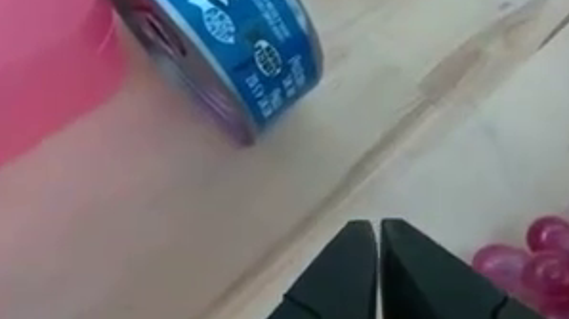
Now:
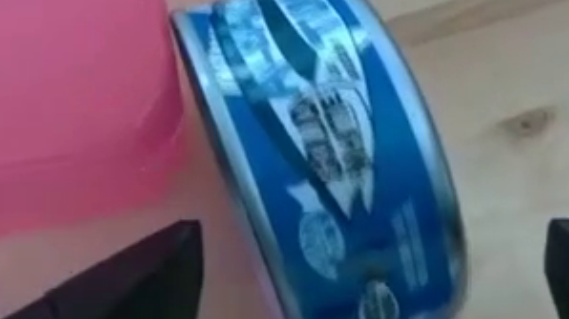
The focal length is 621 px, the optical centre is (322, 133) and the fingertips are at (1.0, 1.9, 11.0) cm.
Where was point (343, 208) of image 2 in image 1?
[223, 1]
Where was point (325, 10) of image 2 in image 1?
out of view
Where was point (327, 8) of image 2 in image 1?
out of view
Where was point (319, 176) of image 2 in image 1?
out of view
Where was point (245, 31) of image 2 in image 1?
out of view
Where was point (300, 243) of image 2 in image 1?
[207, 28]
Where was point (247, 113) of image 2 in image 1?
out of view
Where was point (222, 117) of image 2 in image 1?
out of view
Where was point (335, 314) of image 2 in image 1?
[243, 66]
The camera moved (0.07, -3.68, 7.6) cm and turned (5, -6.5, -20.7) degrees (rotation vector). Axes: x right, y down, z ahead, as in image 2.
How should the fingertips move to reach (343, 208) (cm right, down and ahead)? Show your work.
In image 1: (223, 1)
Lens distortion: small
Corrected for the turn = (223, 1) rotated by (-5, 6.5, 20.7) degrees = (336, 43)
Parallax in y = 43 - 208 = -165 px
Pixels from centre = 43 - 133 = -90 px
Depth = (focal length * move down - pixels from centre * move ahead) / parallax = (621 * (-3.68) - (-90) * 7.6) / (-165) = (-2285.28 - (-684)) / (-165) = -1601.28 / (-165) = 9.7 cm
Right of the camera = (x - centre x) * depth / focal length = (343 - 322) * 9.7 / 621 = 0.3 cm
Down from the camera = (y - centre y) * depth / focal length = (208 - 133) * 9.7 / 621 = 1.2 cm
Offset = (right, down, depth) - fingertips = (0.3, 1.2, 9.7) - (1.0, 1.9, 11.0) = (-0.7, -0.7, -1.3) cm
If I closed now, would that point be between the fingertips? maybe
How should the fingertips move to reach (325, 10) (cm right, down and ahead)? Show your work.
In image 1: out of view, so can't triangulate
Depth ≈ 10.9 cm
Right of the camera = (x - centre x) * depth / focal length = (325 - 322) * 10.9 / 621 = 0.1 cm
Down from the camera = (y - centre y) * depth / focal length = (10 - 133) * 10.9 / 621 = -2.2 cm
Offset = (right, down, depth) - fingertips = (0.1, -2.2, 10.9) - (1.0, 1.9, 11.0) = (-0.9, -4.1, -0.1) cm
If I closed now, would that point be between the fingertips? no
